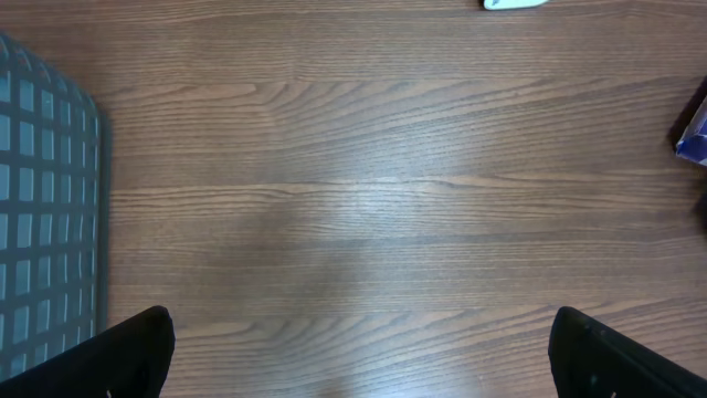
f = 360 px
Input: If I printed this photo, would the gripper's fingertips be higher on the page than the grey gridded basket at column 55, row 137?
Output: no
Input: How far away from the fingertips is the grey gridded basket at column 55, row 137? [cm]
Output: 37
